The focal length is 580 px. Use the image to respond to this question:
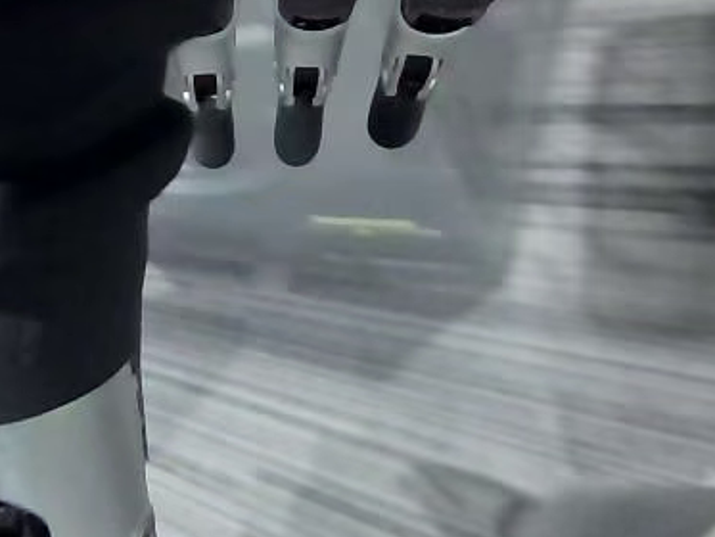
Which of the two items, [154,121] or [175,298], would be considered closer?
[154,121]

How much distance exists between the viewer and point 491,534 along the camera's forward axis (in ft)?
1.746

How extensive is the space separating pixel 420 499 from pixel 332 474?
89mm

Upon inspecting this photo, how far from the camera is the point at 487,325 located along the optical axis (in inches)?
23.07

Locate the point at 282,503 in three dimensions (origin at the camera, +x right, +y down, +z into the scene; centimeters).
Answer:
(-7.8, 24.6, 59.6)

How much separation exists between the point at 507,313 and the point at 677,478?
0.181 meters

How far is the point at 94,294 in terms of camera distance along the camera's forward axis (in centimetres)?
5.7

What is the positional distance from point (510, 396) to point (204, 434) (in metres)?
0.332

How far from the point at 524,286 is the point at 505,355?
0.068 m

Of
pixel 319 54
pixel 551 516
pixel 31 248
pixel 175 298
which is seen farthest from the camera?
pixel 175 298

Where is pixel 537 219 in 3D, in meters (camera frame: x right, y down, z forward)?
(0.168, -0.047, 0.603)

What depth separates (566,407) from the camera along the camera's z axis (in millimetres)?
545

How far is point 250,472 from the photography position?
0.616 metres

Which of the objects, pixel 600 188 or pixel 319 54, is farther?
pixel 600 188

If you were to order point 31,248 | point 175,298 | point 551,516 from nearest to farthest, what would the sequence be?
point 31,248 < point 551,516 < point 175,298

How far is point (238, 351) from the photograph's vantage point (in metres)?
0.665

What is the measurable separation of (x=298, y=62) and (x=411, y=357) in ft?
1.548

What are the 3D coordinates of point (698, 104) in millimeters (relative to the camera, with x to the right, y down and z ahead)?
(299, -147, 593)

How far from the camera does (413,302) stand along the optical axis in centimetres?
61.5

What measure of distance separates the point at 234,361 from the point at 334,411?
0.137 m

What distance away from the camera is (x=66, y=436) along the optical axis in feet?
0.203

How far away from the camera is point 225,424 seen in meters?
0.642
